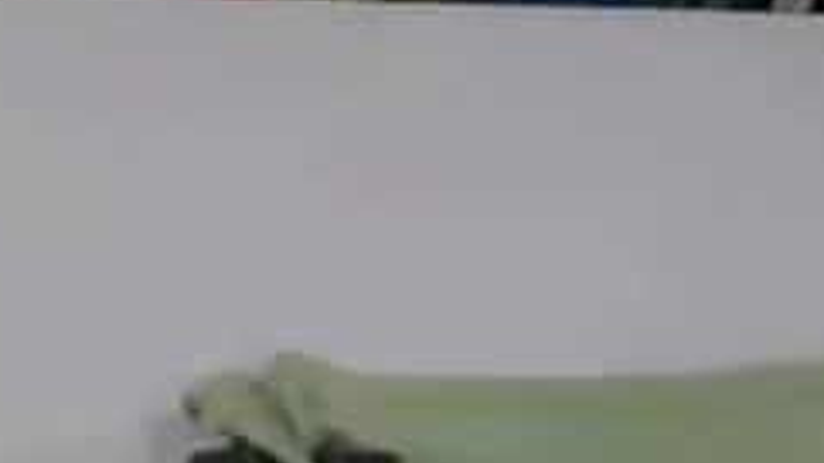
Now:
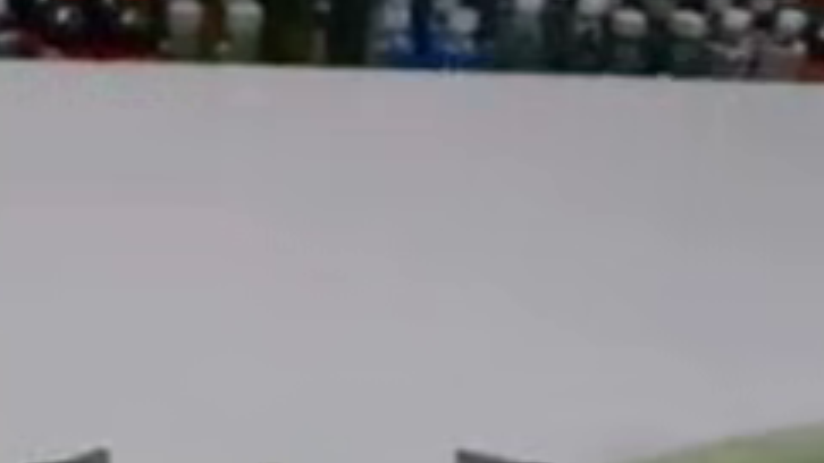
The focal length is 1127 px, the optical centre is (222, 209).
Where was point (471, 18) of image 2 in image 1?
out of view
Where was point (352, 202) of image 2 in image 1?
[666, 249]
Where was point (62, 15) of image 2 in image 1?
out of view
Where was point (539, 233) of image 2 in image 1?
out of view
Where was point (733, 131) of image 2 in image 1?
out of view
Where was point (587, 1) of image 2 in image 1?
out of view
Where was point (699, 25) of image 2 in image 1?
out of view
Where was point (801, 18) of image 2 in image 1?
out of view
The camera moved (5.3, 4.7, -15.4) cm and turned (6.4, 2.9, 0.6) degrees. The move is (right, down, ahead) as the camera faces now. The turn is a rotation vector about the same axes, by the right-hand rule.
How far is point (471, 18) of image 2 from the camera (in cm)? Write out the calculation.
In image 1: out of view, so can't triangulate
Depth ≈ 137.6 cm
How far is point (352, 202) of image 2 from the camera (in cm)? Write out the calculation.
In image 1: (666, 249)
Lens distortion: small
Corrected for the turn = (666, 249) rotated by (-6.4, -2.9, -0.6) degrees = (606, 370)
Parallax in x = 606 - 352 = 254 px
Pixels from centre = 606 - 222 = 384 px
Depth = (focal length * move right - pixels from centre * move ahead) / parallax = (1127 * 5.3 - 384 * (-15.4)) / 254 = (5973.1 - (-5913.6)) / 254 = 11886.7 / 254 = 46.8 cm
